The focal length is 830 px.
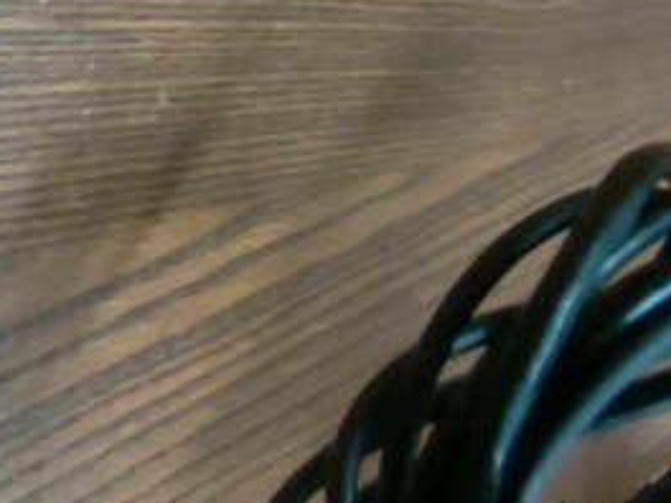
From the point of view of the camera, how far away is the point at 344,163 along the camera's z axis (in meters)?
0.251

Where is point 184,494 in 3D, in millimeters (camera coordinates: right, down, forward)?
(-42, 68, 226)

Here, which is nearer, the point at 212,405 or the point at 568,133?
the point at 212,405

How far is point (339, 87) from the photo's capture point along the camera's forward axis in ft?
0.798

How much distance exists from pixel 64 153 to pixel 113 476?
8.5 cm

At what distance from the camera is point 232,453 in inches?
9.34

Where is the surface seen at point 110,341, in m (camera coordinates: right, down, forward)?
(-0.055, 0.022, 0.197)

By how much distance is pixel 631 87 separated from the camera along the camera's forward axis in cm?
38.2

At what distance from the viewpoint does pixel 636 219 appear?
0.408 feet

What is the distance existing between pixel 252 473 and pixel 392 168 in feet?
0.341

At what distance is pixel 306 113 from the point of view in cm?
23.5

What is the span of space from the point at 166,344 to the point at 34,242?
1.94 inches

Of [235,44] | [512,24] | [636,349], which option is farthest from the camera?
[512,24]

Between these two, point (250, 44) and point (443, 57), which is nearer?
point (250, 44)

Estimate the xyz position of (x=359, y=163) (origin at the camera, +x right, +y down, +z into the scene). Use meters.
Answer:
(0.006, -0.026, 0.256)

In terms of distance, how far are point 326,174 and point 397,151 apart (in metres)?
0.033

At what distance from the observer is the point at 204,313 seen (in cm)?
21.9

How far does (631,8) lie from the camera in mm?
370

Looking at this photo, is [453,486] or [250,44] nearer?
[453,486]

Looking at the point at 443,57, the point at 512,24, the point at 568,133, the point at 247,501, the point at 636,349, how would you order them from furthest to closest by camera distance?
the point at 568,133 → the point at 512,24 → the point at 443,57 → the point at 247,501 → the point at 636,349

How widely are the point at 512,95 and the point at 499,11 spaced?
3.1cm

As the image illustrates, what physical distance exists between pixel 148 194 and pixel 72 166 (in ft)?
0.075

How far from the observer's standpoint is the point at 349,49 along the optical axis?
244 mm
